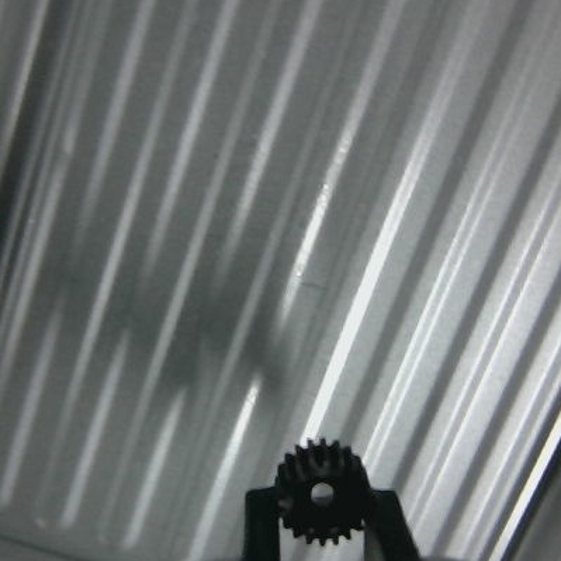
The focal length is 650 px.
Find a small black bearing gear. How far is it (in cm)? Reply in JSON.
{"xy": [324, 492], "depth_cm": 15.0}
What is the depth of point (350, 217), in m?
0.179
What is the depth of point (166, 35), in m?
0.169
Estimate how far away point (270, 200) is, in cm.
17.8
